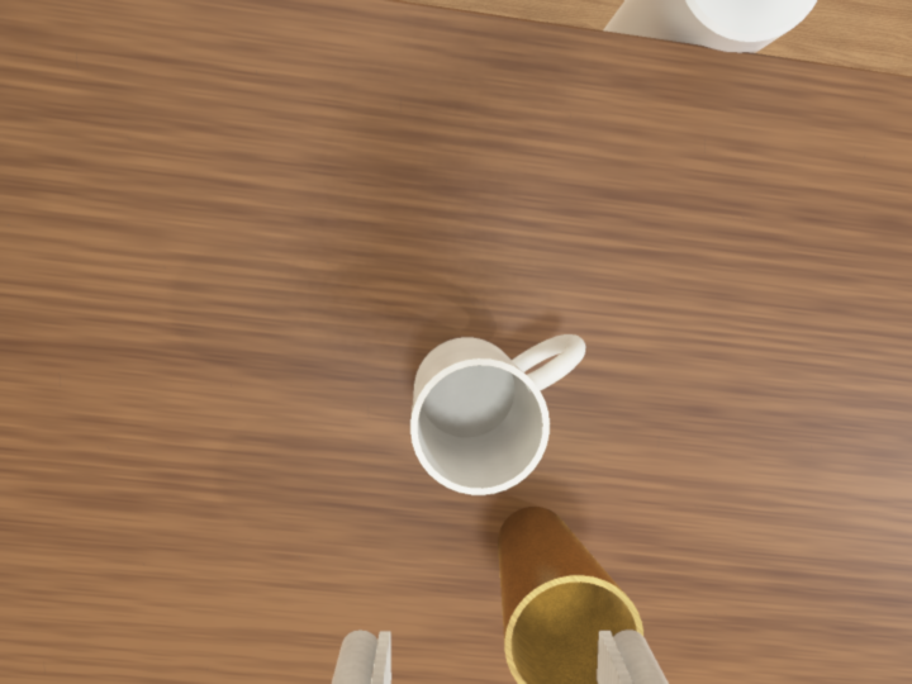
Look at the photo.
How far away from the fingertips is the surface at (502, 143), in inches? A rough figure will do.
12 inches
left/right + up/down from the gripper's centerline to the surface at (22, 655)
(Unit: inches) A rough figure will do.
left 11 inches; down 7 inches
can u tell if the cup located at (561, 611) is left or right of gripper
right
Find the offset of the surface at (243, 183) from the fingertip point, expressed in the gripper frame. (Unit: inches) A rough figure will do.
left 5 inches; up 5 inches; forward 11 inches
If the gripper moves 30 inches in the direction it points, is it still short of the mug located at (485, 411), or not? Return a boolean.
false
